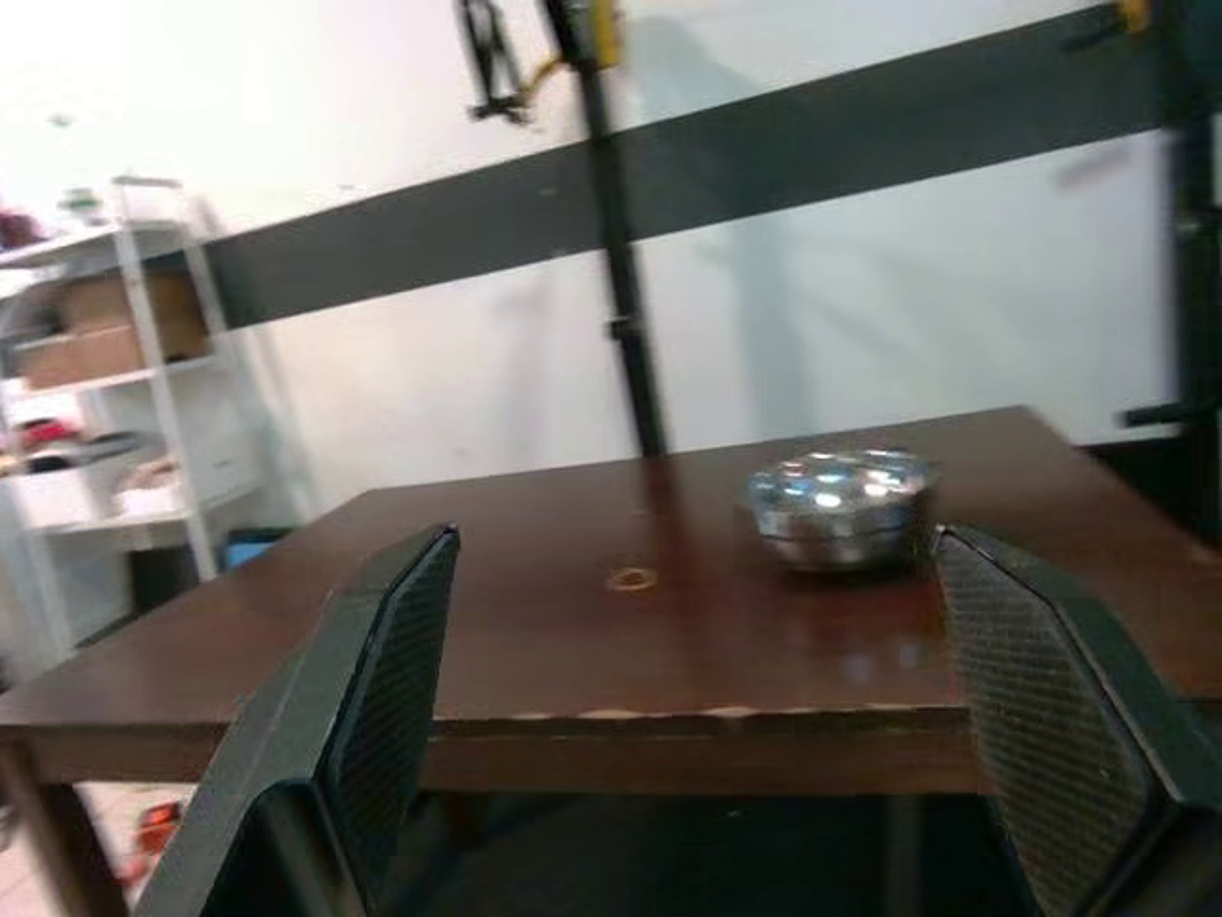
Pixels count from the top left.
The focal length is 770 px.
Q: I'm about to grab the bowl at column 839, row 505. How wide is it, in cm?
A: 13 centimetres.
